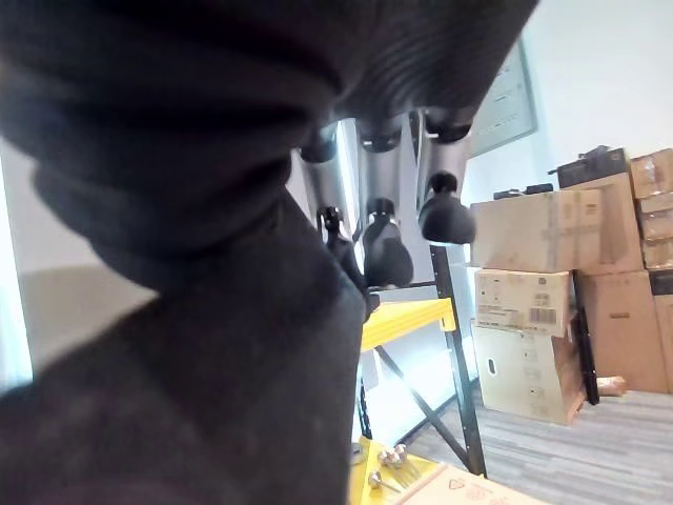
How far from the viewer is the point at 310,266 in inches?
3.15

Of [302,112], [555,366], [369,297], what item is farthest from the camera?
[555,366]

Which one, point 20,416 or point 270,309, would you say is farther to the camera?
point 270,309

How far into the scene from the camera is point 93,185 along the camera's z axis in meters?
0.053

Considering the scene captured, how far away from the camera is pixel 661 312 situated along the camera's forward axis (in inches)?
53.75

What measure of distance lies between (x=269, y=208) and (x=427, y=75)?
4.5 cm

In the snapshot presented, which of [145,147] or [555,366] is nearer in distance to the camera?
[145,147]

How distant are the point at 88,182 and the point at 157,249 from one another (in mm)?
16

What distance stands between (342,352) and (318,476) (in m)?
0.025

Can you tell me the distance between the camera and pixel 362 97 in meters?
0.078

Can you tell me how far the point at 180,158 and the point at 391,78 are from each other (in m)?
0.050

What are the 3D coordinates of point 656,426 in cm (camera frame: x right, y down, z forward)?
(121.7, 57.3, 117.5)

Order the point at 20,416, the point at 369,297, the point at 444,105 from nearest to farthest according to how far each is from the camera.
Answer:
1. the point at 20,416
2. the point at 444,105
3. the point at 369,297

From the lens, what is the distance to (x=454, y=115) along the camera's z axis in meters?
0.087

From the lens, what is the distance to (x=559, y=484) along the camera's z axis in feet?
3.233

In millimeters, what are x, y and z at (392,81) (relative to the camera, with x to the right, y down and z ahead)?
(16, -42, 75)

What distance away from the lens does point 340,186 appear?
0.132 meters

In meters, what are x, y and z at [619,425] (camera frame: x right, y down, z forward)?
(1.112, 0.585, 1.221)

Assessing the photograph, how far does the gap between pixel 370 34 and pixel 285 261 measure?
0.155ft

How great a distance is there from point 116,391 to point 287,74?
0.054 m

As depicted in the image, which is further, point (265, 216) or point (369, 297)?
point (369, 297)

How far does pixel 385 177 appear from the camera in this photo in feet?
0.408

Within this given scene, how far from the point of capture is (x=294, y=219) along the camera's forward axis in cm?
8.3
